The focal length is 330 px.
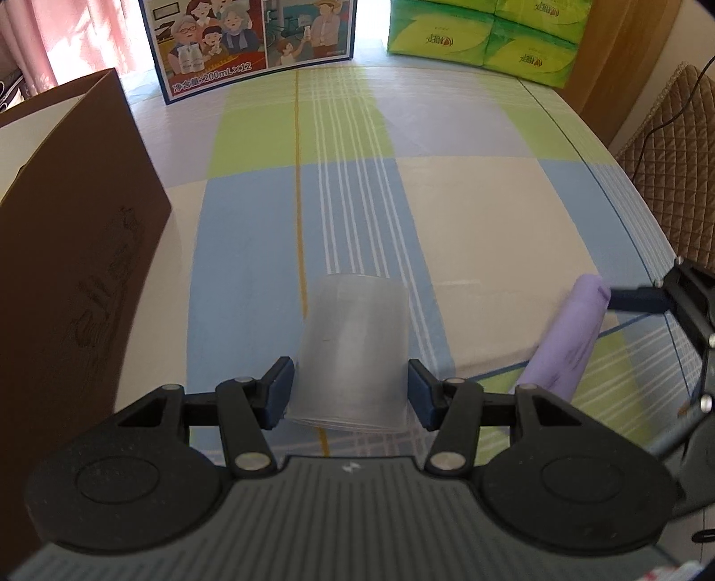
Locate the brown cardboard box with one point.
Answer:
[75,250]

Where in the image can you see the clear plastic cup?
(352, 352)

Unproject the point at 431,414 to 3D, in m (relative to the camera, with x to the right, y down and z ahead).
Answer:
(0.025, 0.040, 0.097)

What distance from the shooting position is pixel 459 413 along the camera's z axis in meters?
0.079

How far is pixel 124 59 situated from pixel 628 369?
1.607m

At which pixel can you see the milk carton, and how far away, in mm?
[250, 40], 272 mm

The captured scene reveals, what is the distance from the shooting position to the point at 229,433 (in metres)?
0.070

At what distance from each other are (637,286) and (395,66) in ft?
1.164

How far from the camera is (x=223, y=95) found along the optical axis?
0.977 feet

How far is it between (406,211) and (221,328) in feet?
0.473

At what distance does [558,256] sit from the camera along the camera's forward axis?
21.8 centimetres

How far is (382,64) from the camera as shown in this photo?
0.341 m

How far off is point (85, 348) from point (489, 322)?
23.0cm

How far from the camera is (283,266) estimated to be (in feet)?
0.665

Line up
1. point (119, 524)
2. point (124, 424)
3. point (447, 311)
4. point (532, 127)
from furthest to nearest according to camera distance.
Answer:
point (532, 127), point (447, 311), point (124, 424), point (119, 524)

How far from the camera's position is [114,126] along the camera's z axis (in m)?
0.132

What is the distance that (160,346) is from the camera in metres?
0.173

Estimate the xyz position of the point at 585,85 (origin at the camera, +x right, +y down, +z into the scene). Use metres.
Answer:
(0.511, -0.435, 0.492)

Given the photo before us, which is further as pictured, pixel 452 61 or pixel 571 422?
pixel 452 61

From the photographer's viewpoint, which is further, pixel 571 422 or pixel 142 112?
pixel 142 112
